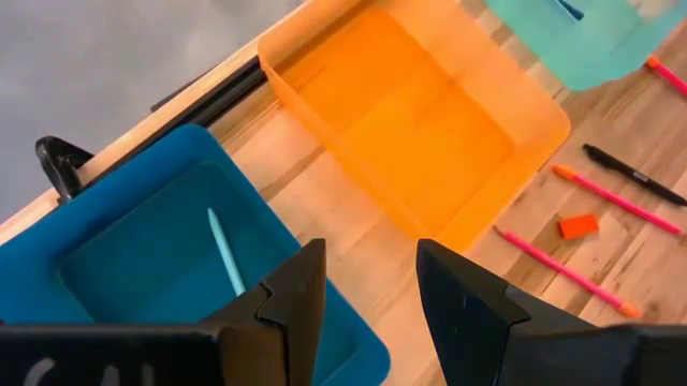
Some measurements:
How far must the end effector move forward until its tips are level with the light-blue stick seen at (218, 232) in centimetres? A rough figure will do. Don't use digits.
twenty centimetres
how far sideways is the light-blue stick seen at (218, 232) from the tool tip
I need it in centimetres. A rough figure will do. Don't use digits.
left: thirteen centimetres
